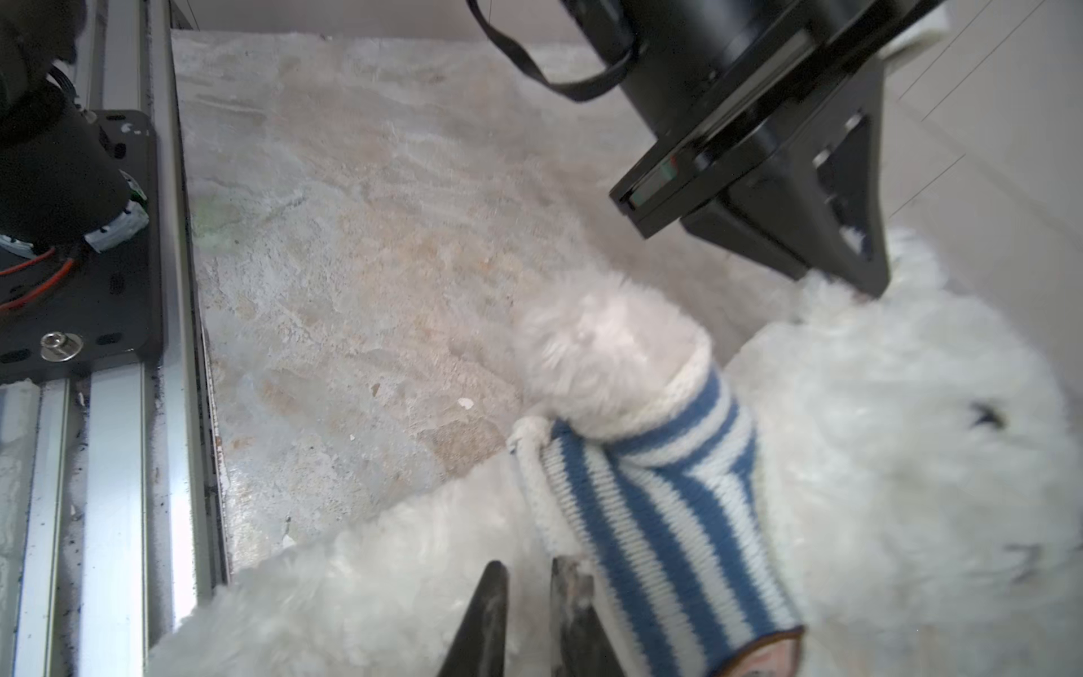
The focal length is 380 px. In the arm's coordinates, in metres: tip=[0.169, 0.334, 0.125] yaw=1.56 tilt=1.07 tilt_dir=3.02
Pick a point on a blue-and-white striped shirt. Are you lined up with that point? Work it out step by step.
Blue-and-white striped shirt: pixel (661, 487)
Spot straight below the gripper: (511, 586)
Gap right in the picture ≈ 0.037 m
Gap up in the picture ≈ 0.020 m
Picture right, in the arm's axes = (cos(yaw), sin(yaw)) = (cos(1.56), sin(1.56)) = (0.011, 1.000)
Picture up, in the arm's axes = (-sin(yaw), cos(yaw)) = (-1.000, 0.011)
Move = gap right × picture right + gap up × picture up = 0.037 × (0.011, 1.000) + 0.020 × (-1.000, 0.011) = (-0.020, 0.037) m
Target = tip + move = (0.169, 0.334) + (-0.020, 0.037) = (0.149, 0.371) m
Distance to move = √((-0.020)² + 0.037²) = 0.042 m
Lined up (within 0.02 m)? 0.042 ≥ 0.02, so no
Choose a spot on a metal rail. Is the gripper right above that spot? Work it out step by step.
Metal rail: pixel (117, 410)
Spot straight below the gripper: (511, 586)
Gap right in the picture ≈ -0.187 m
Gap up in the picture ≈ 0.082 m
Picture right, in the arm's axes = (cos(yaw), sin(yaw)) = (cos(1.56), sin(1.56)) = (0.011, 1.000)
Picture up, in the arm's axes = (-sin(yaw), cos(yaw)) = (-1.000, 0.011)
Move = gap right × picture right + gap up × picture up = -0.187 × (0.011, 1.000) + 0.082 × (-1.000, 0.011) = (-0.084, -0.186) m
Target = tip + move = (0.169, 0.334) + (-0.084, -0.186) = (0.085, 0.148) m
Distance to move = √((-0.084)² + (-0.186)²) = 0.204 m
Lined up (within 0.02 m)? 0.204 ≥ 0.02, so no
